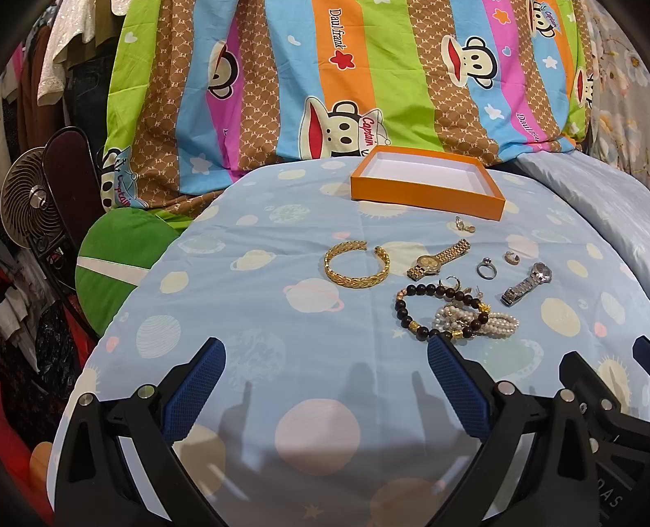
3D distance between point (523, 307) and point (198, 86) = 69.4 cm
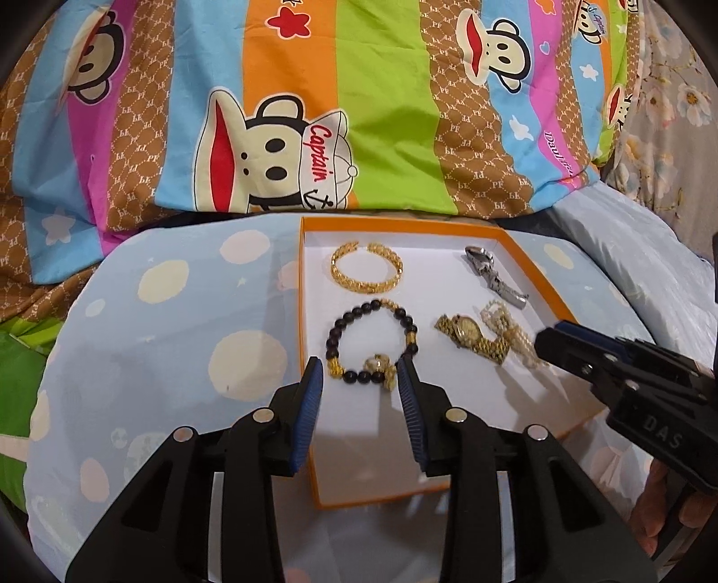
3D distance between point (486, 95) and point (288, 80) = 34.3 cm
